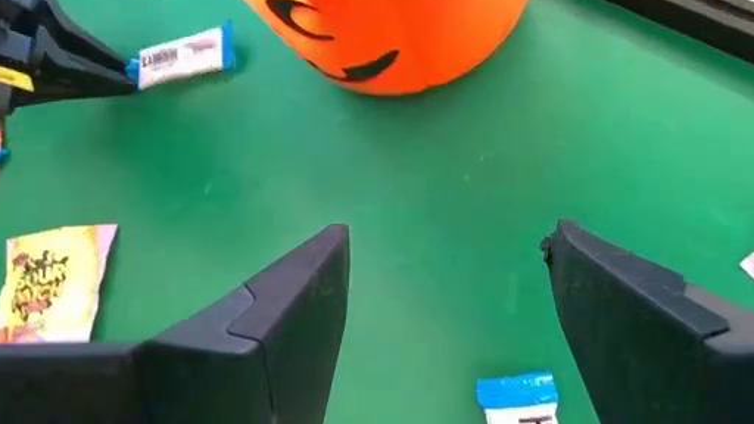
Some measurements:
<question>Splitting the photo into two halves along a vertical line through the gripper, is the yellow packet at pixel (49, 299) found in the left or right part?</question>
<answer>left</answer>
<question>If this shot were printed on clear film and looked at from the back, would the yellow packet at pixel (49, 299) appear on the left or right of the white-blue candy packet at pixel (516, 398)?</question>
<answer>right</answer>
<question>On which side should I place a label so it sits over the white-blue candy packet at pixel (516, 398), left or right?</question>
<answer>right</answer>
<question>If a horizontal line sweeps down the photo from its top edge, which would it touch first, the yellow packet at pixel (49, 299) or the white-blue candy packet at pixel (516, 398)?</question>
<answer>the yellow packet</answer>
